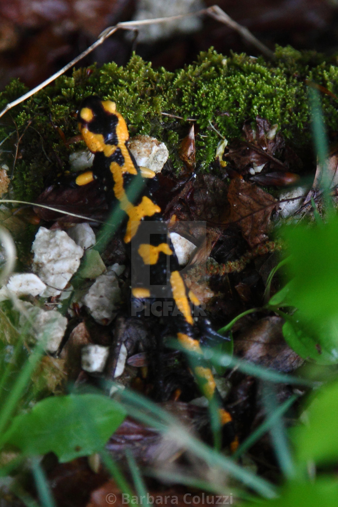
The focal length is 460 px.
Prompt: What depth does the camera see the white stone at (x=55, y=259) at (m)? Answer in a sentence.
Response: Along the camera's viewing axis, the white stone at (x=55, y=259) is 0.21 m out.

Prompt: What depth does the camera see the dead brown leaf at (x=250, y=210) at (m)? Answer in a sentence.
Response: Along the camera's viewing axis, the dead brown leaf at (x=250, y=210) is 0.22 m out.

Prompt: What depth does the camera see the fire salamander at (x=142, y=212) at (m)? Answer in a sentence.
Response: Along the camera's viewing axis, the fire salamander at (x=142, y=212) is 0.22 m out.

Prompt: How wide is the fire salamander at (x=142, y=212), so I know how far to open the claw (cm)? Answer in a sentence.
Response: The physical width of the fire salamander at (x=142, y=212) comes out to 2 cm.

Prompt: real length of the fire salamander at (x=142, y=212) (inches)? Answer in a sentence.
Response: In real life, the fire salamander at (x=142, y=212) is about 7 in long.

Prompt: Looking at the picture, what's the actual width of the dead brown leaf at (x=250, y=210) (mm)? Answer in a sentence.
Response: For the dead brown leaf at (x=250, y=210), the width is 23 mm.

